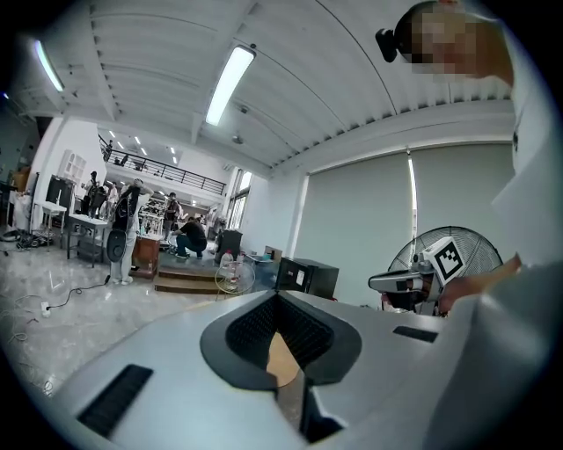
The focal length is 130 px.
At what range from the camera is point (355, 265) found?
1.496 metres

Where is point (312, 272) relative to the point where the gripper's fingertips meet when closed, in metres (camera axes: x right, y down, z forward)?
(0.235, 0.310, 0.812)

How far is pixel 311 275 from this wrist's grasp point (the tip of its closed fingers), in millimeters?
902

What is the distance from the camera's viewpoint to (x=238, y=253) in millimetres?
3181

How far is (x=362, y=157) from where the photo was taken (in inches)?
63.75

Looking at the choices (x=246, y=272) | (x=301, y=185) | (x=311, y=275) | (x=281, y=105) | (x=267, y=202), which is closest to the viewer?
(x=311, y=275)

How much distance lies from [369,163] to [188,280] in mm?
3508

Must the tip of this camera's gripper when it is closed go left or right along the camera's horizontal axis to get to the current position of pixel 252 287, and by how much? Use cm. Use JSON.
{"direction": "left", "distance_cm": 42.8}

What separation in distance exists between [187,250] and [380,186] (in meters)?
4.265

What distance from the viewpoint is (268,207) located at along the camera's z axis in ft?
10.130

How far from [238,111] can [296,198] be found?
5.605 feet

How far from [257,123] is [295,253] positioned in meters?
2.300

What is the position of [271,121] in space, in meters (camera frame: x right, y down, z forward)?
(-0.122, -1.550, 1.723)

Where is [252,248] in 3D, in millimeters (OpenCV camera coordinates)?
(-669, 627, 3273)

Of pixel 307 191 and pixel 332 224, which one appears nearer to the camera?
pixel 332 224

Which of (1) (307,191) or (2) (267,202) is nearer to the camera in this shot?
(1) (307,191)

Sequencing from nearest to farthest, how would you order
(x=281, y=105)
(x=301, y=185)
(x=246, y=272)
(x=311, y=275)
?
1. (x=311, y=275)
2. (x=281, y=105)
3. (x=246, y=272)
4. (x=301, y=185)

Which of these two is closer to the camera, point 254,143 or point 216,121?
point 216,121

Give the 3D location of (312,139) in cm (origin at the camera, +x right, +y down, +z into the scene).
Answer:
(55.4, -140.7, 195.9)

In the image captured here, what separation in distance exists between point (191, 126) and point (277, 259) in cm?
299.2

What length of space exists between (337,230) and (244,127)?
2.232m

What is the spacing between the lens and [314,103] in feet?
4.186

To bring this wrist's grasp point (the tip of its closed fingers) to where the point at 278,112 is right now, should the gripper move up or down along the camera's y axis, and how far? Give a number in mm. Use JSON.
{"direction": "up", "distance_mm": 1604}

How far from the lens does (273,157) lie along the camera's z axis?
275.8 centimetres

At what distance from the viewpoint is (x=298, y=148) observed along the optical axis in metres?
2.290

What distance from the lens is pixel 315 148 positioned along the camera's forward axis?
2.087m

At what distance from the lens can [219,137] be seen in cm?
222.4
